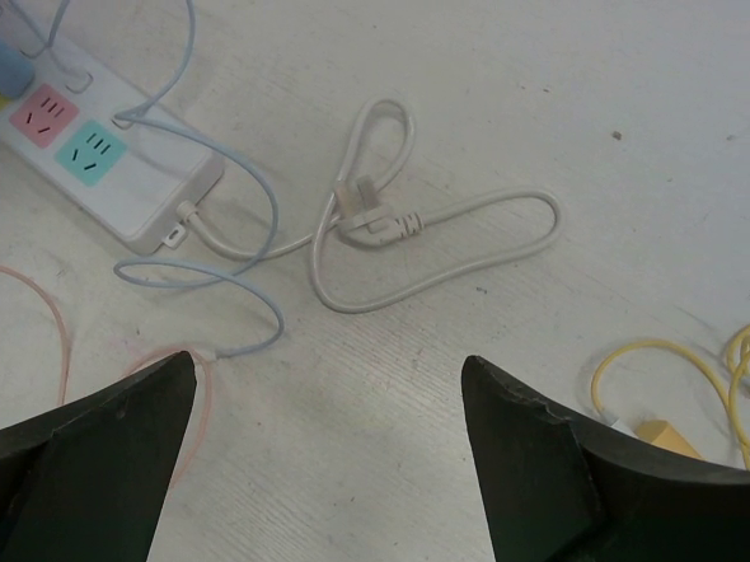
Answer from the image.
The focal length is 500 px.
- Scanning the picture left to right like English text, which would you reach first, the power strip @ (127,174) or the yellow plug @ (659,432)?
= the power strip
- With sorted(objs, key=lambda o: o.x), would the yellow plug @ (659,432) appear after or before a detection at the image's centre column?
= after
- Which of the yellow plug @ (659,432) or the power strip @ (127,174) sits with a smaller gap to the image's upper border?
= the power strip
